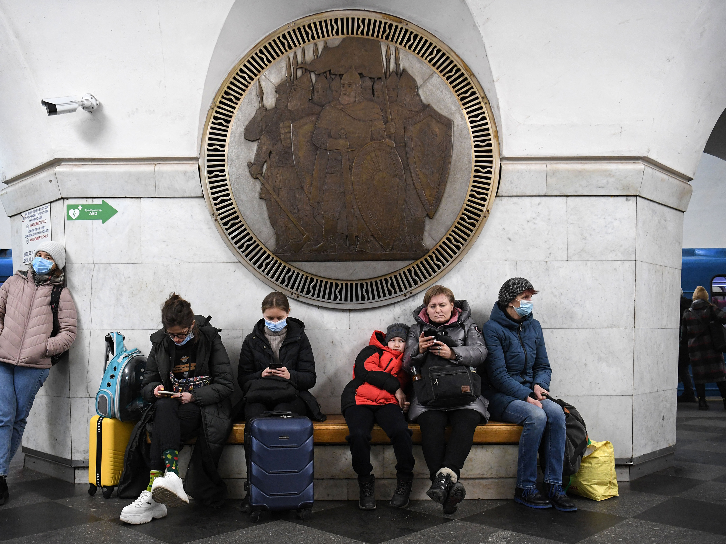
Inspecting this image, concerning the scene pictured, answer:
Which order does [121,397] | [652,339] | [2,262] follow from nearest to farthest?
[121,397]
[652,339]
[2,262]

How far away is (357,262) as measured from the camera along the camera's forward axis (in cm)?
457

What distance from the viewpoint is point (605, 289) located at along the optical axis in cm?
459

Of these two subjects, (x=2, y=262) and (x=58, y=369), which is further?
(x=2, y=262)

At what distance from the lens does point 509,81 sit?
4.55 metres

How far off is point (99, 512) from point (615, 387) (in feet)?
12.5

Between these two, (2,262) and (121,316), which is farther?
(2,262)

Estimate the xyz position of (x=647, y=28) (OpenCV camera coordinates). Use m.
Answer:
(2.16, -1.85, 4.43)

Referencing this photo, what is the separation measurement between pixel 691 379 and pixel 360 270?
6935mm

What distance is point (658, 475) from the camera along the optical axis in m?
4.61

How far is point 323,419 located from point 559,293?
2092 millimetres

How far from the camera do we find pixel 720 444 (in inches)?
225

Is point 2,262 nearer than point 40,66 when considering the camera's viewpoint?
No

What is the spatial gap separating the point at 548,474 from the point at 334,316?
1919 millimetres

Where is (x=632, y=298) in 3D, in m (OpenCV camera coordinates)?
(2.12, 0.21, 4.59)

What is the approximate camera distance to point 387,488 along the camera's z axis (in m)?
3.95

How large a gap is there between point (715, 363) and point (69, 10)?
8649 millimetres

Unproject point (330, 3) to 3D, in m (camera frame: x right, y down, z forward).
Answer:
(-0.26, -2.13, 4.57)

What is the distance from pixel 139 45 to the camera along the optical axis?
4471 mm

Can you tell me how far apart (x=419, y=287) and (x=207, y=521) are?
2264 millimetres

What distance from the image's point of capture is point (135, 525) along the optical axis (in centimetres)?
342

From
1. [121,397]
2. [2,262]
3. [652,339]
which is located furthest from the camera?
[2,262]

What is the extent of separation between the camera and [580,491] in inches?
158
